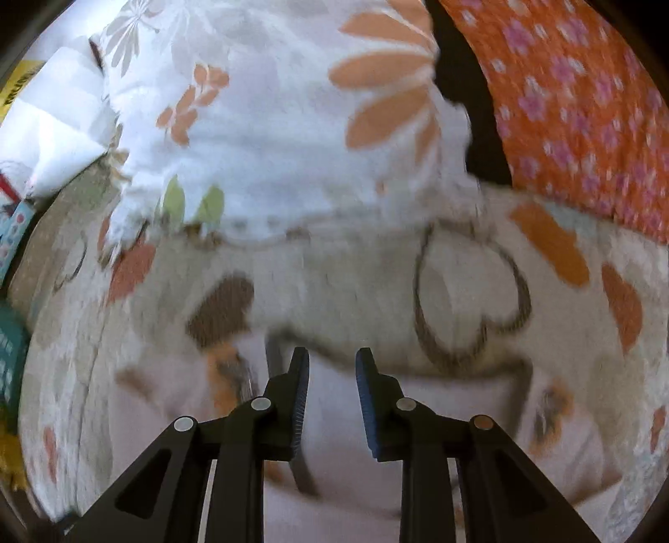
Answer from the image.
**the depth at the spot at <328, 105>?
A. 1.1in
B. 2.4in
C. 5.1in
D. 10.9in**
C

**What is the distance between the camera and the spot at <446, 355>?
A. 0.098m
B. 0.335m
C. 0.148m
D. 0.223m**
C

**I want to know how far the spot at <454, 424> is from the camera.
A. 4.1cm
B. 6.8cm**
B

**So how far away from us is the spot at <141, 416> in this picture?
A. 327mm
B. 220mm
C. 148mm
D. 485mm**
C

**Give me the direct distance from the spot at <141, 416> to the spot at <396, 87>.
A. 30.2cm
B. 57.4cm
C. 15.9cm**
A

